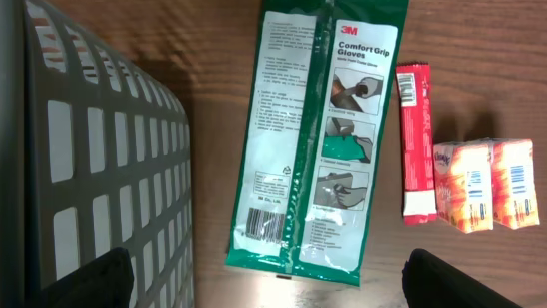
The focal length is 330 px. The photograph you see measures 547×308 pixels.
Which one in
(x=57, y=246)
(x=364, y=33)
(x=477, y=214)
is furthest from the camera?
(x=364, y=33)

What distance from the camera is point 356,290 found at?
0.34 metres

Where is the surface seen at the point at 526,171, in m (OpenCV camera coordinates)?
(0.212, 0.014, 0.276)

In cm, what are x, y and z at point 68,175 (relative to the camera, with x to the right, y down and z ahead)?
(-7.2, 0.7, 11.2)

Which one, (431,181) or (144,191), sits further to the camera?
(431,181)

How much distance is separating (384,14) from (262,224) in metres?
0.24

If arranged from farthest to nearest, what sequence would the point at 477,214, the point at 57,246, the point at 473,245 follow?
the point at 473,245
the point at 477,214
the point at 57,246

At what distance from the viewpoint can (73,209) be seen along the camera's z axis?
11.4 cm

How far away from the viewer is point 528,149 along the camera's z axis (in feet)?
0.90

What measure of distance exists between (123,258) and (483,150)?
288mm

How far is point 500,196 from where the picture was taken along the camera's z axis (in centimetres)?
28.2

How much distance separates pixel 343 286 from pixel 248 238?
0.370ft

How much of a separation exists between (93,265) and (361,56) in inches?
11.55

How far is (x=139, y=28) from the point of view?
0.34 meters

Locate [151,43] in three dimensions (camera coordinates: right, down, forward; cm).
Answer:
(-12.8, -11.6, 33.7)

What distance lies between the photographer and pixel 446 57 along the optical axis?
0.32 m

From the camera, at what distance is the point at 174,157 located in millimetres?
271

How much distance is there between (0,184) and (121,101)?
9.3cm

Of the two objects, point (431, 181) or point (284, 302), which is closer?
point (431, 181)

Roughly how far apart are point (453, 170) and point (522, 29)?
6.40 inches

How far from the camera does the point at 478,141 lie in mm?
299

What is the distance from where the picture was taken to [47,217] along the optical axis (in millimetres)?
99

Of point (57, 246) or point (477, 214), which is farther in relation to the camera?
point (477, 214)
